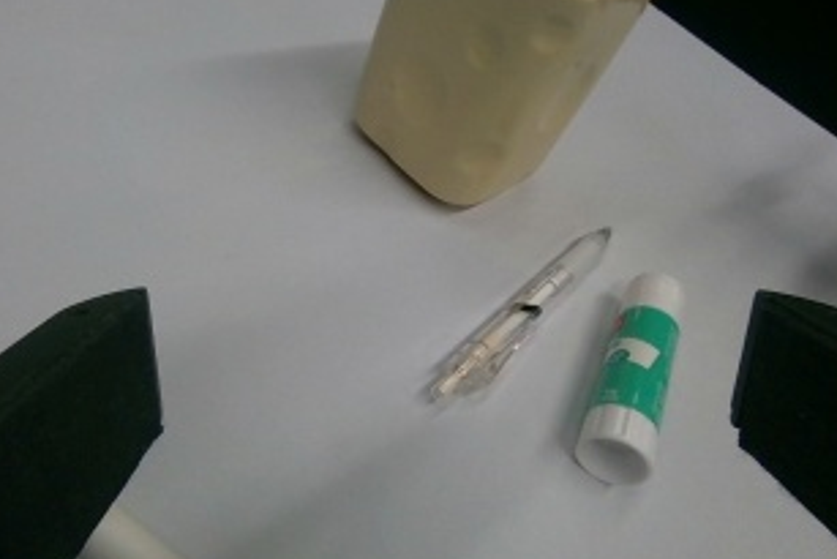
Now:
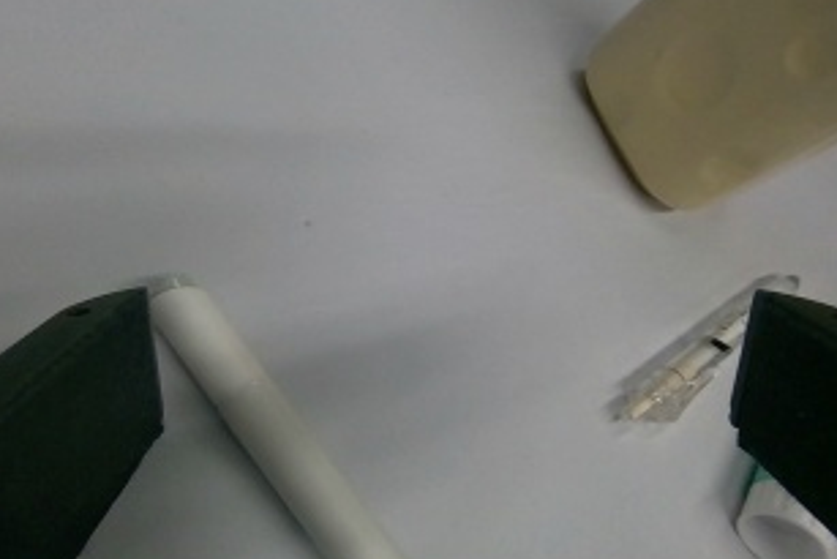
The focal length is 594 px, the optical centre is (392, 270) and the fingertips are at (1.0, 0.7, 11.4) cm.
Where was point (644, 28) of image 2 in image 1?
[375, 68]
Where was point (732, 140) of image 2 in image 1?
[467, 134]
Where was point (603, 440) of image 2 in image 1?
[421, 421]
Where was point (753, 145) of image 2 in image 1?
[486, 132]
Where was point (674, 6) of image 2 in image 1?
[385, 44]
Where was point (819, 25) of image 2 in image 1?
[475, 23]
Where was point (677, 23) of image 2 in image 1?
[392, 56]
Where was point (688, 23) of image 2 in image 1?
[399, 53]
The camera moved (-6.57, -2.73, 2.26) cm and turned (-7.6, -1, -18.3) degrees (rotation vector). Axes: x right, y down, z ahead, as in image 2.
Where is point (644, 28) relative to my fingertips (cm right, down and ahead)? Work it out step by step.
Match in image 1: (375, 68)
Lens distortion: small
Without the rotation = (375, 68) rotated by (7.6, 1, 18.3) degrees = (465, -16)
Parallax in x = 465 − 644 = -179 px
Pixels from centre = 465 − 392 = 73 px
Depth = (focal length × move right − pixels from centre × move ahead) ÷ parallax = (594 × (-6.57) − 73 × 2.26) ÷ (-179) = (-3902.58 − 164.98) ÷ (-179) = -4067.56 ÷ (-179) = 22.7 cm
Right of the camera = (x − centre x) × depth ÷ focal length = (644 − 392) × 22.7 ÷ 594 = 9.6 cm
Down from the camera = (y − centre y) × depth ÷ focal length = (28 − 270) × 22.7 ÷ 594 = -9.2 cm
From the fingertips = (right, down, depth) − fingertips = (9.6, -9.2, 22.7) − (1.0, 0.7, 11.4) = (8.6, -9.9, 11.3) cm
Between the fingers? no
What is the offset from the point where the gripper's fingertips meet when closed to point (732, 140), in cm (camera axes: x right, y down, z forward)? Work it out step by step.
Match in image 1: (467, 134)
Lens distortion: small
Without the rotation = (467, 134) rotated by (7.6, 1, 18.3) degrees = (534, 83)
Parallax in x = 534 − 732 = -198 px
Pixels from centre = 534 − 392 = 142 px
Depth = (focal length × move right − pixels from centre × move ahead) ÷ parallax = (594 × (-6.57) − 142 × 2.26) ÷ (-198) = (-3902.58 − 320.92) ÷ (-198) = -4223.5 ÷ (-198) = 21.3 cm
Right of the camera = (x − centre x) × depth ÷ focal length = (732 − 392) × 21.3 ÷ 594 = 12.2 cm
Down from the camera = (y − centre y) × depth ÷ focal length = (140 − 270) × 21.3 ÷ 594 = -4.7 cm
From the fingertips = (right, down, depth) − fingertips = (12.2, -4.7, 21.3) − (1.0, 0.7, 11.4) = (11.2, -5.4, 9.9) cm
Between the fingers? no
